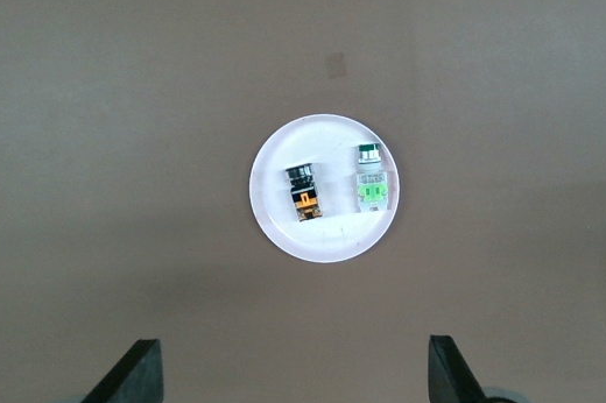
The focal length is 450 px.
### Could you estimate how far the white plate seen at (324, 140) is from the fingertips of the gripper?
41.5 centimetres

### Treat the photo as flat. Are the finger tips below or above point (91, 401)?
above

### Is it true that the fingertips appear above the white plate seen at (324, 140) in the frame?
no

